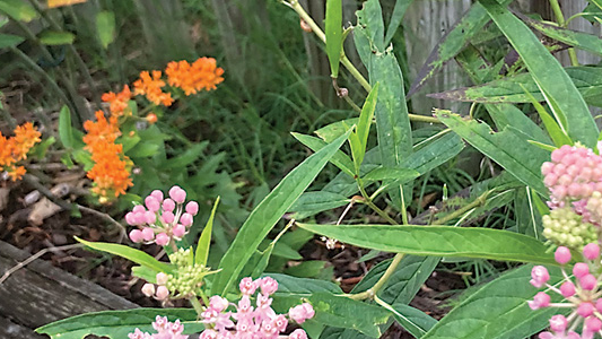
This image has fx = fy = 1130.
Q: the depth at the pink flower cluster at (593,307)?
A: 19.0 inches
Q: Tell me how far into the scene the narrow green leaf at (438,241) sits, measured from the camera.
A: 20.0 inches
Q: If I drew a straight line from the point at (586,167) to the narrow green leaf at (438,241), how long would it be?
A: 2.9 inches
Q: Please determine how far apart the pink flower cluster at (593,307) and the point at (581,309) are.
A: 0.2 inches
Q: Please tell me the depth of the point at (539,251) as seen from the camera.
A: 20.7 inches
Q: If I'm looking through this camera, how far away is the point at (586,167)?
A: 19.4 inches
Q: camera to the point at (581,309) distance pls
A: 19.0 inches
